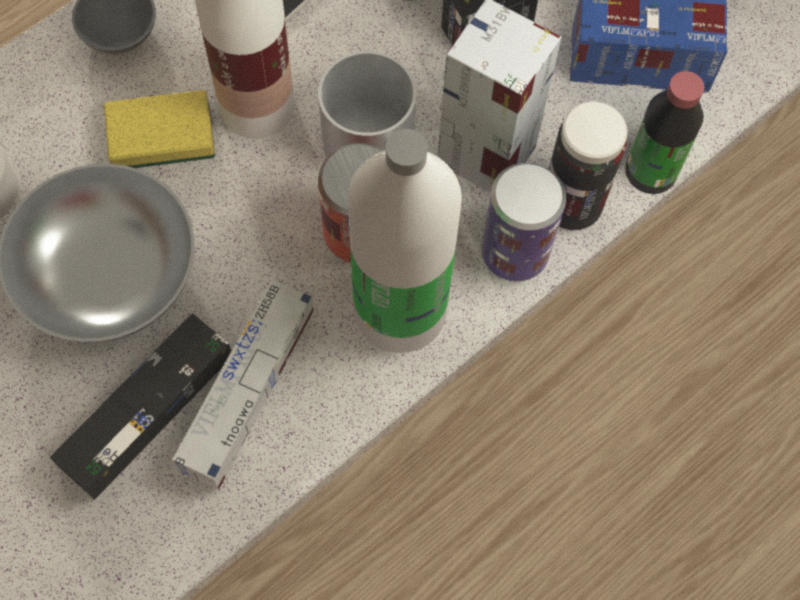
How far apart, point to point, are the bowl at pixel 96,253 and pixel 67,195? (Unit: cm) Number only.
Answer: 6.1
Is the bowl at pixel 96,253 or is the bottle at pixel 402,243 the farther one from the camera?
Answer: bowl
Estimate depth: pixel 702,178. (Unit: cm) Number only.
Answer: 227.8
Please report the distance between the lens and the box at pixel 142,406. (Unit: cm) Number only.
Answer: 111.0
